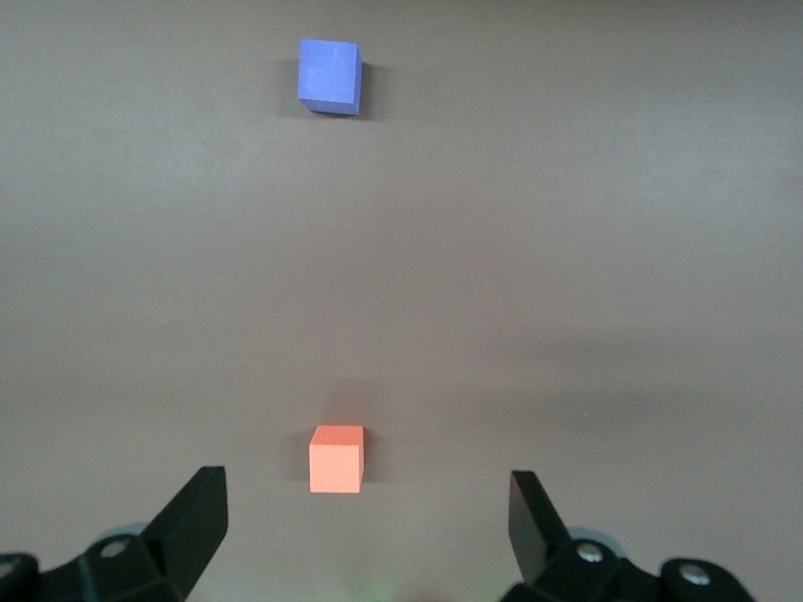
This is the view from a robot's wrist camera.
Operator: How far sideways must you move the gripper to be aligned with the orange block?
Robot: 69mm to the left.
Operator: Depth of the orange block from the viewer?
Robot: 587mm.
